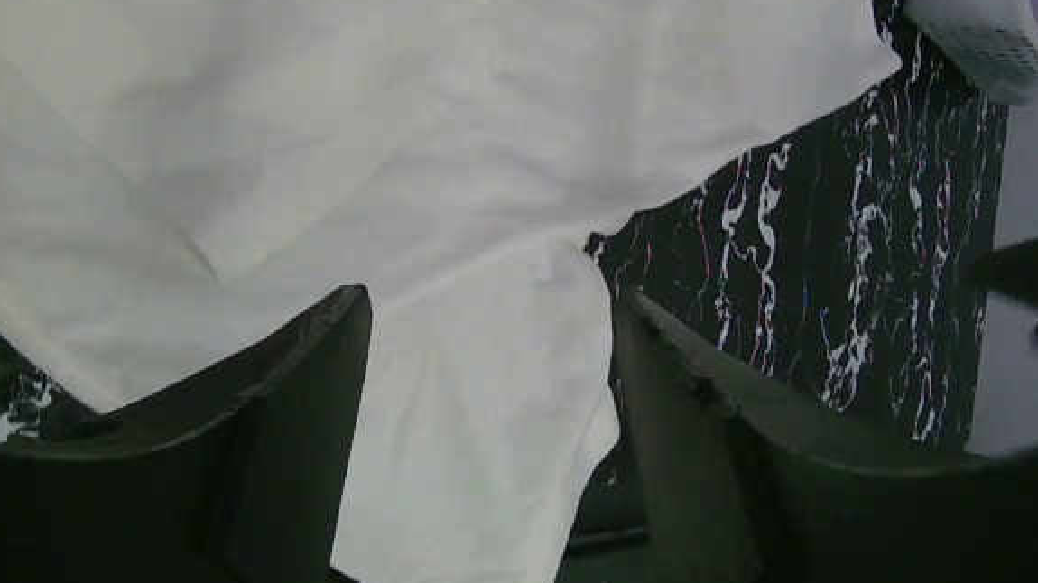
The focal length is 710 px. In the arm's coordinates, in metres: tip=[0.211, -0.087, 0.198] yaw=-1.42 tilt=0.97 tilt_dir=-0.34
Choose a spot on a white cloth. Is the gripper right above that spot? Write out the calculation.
White cloth: pixel (275, 38)
Where the gripper would land: (253, 237)
Gap right in the image ≈ 0.010 m
Gap up in the image ≈ 0.085 m
Image right, in the arm's axes = (cos(yaw), sin(yaw)) = (cos(-1.42), sin(-1.42)) = (0.150, -0.989)
Image up, in the arm's axes = (-sin(yaw), cos(yaw)) = (0.989, 0.150)
Move = gap right * image right + gap up * image up = 0.010 * (0.150, -0.989) + 0.085 * (0.989, 0.150) = (0.086, 0.003) m
Goal = tip + move = (0.211, -0.087) + (0.086, 0.003) = (0.297, -0.084) m
Distance to move = sqrt(0.086^2 + 0.003^2) = 0.086 m
Lined up (within 0.02 m)? 0.086 >= 0.02, so no
